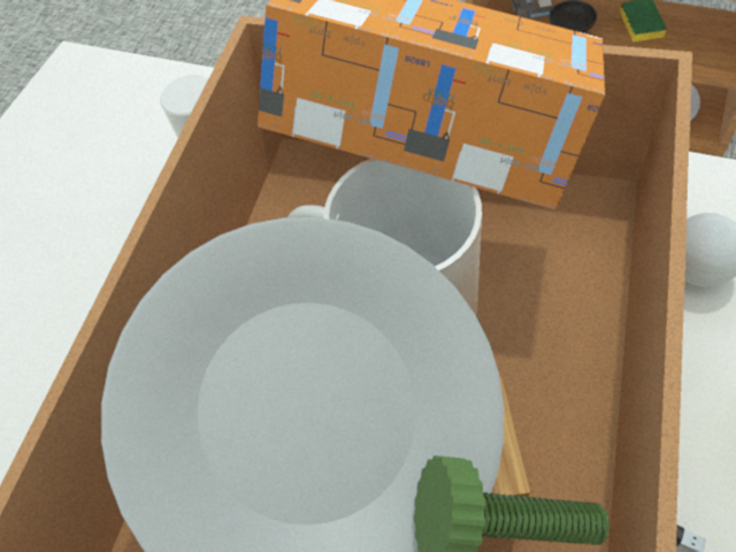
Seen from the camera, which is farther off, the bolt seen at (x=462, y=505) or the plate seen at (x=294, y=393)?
plate

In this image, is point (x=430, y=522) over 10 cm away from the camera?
Yep.

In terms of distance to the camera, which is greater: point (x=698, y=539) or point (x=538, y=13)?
point (x=538, y=13)

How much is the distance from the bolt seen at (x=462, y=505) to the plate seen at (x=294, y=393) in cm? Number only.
10.4

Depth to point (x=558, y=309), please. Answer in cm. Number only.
47.4

